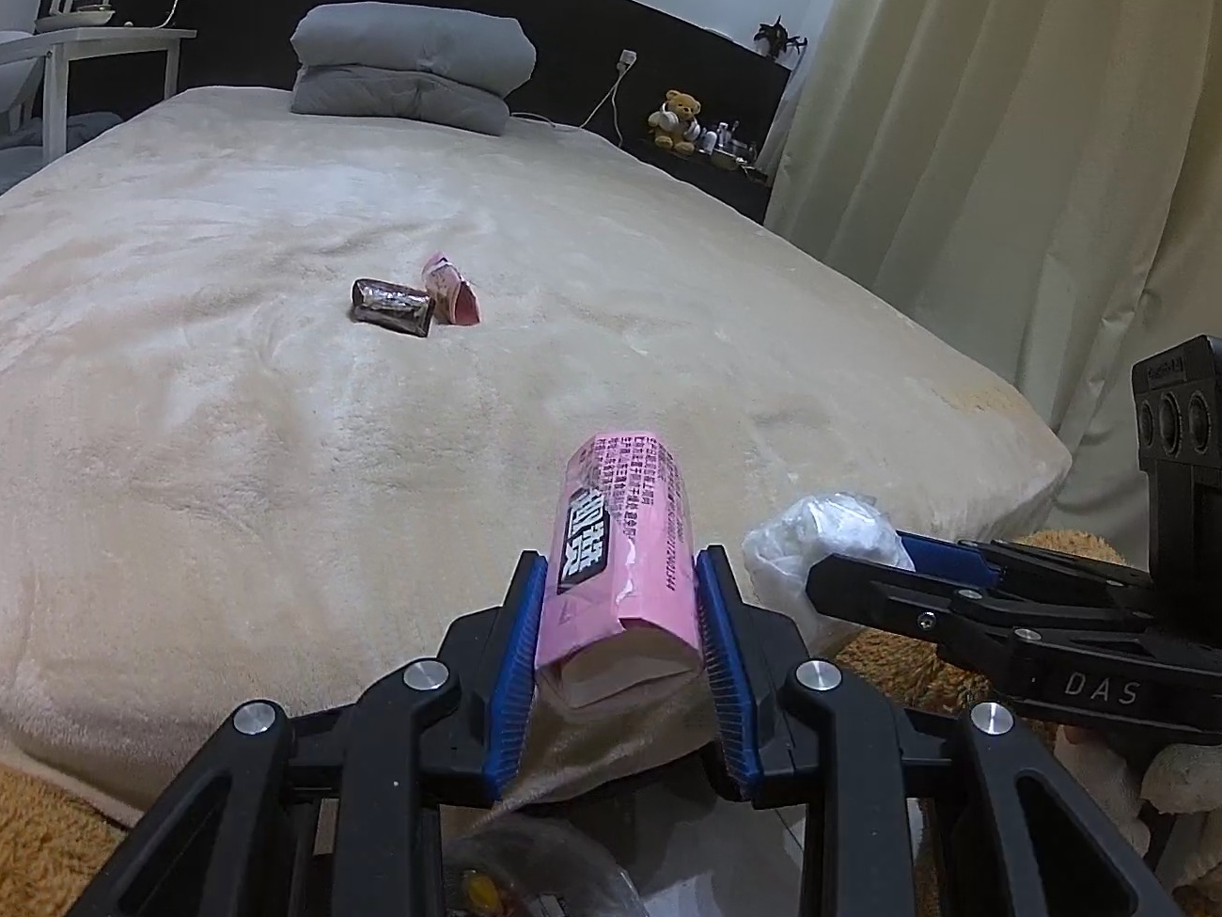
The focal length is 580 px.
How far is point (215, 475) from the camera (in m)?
0.221
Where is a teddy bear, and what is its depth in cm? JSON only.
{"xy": [672, 126], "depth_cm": 204.0}
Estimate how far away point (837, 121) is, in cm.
181.9
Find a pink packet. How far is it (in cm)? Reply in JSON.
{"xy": [620, 640], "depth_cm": 9.1}
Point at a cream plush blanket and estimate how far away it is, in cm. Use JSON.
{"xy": [161, 492], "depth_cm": 19.9}
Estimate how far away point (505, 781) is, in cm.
6.8
